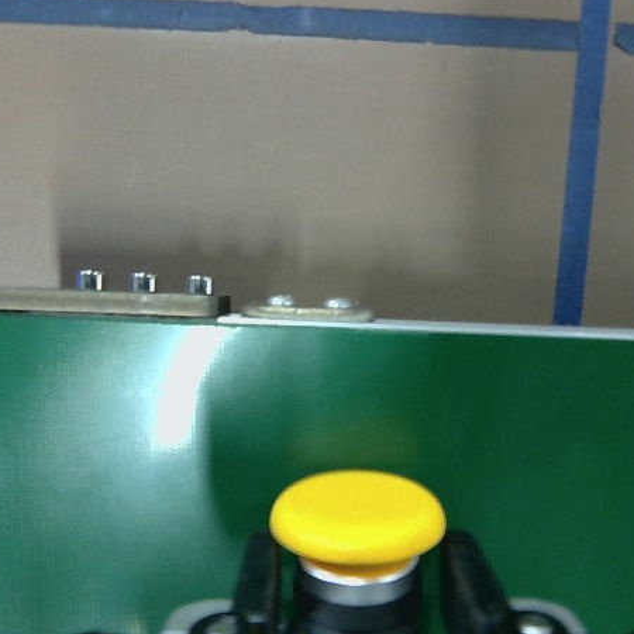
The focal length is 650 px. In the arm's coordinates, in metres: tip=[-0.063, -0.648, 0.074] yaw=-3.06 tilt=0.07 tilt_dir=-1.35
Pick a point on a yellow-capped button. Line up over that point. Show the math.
Yellow-capped button: pixel (357, 510)
Where the gripper would land: (370, 568)
Gap right in the image ≈ -0.004 m
Gap up in the image ≈ 0.018 m
Image right, in the arm's axes = (cos(yaw), sin(yaw)) = (cos(-3.06), sin(-3.06)) = (-0.997, -0.082)
Image up, in the arm's axes = (-sin(yaw), cos(yaw)) = (0.082, -0.997)
Move = gap right × image right + gap up × image up = -0.004 × (-0.997, -0.082) + 0.018 × (0.082, -0.997) = (0.005, -0.018) m
Goal = tip + move = (-0.063, -0.648) + (0.005, -0.018) = (-0.058, -0.666) m
Length of the move = √(0.005² + (-0.018)²) = 0.019 m
Lined up before the move (within 0.02 m)? 0.019 < 0.02, so yes
